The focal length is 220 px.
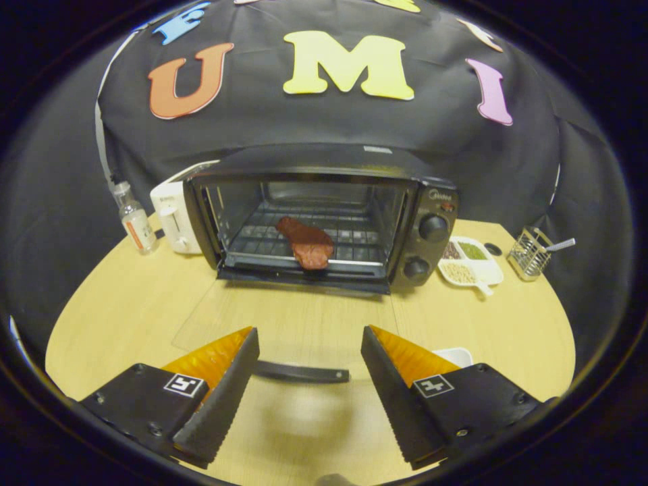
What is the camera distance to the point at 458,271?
1.091 feet

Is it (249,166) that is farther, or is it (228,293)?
(228,293)

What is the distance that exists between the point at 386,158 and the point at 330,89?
0.353m

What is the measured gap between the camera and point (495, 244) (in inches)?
16.54

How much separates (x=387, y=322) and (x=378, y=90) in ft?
1.996

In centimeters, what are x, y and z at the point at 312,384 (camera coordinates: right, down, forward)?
(-1.1, 17.5, 18.6)

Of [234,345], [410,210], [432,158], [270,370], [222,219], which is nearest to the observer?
[234,345]

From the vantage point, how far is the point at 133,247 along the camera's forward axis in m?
0.395

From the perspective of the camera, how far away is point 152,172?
0.508m

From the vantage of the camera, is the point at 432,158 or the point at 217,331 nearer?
the point at 217,331

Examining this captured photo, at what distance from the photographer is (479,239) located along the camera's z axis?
437 millimetres

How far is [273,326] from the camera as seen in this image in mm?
257

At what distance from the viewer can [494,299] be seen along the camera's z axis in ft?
0.944

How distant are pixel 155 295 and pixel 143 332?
8.7 cm

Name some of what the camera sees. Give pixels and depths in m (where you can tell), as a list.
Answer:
- dark door handle (301, 372): 0.179 m
- white toaster (173, 215): 0.315 m
- wire basket (529, 252)
- toaster oven (321, 215): 0.429 m
- round wooden worktop (133, 304)
- small bottle (134, 220): 0.325 m

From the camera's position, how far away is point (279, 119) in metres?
0.468

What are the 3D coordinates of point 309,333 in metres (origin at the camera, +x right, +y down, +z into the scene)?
(-0.017, 0.130, 0.251)

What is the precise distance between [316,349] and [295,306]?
8.1cm
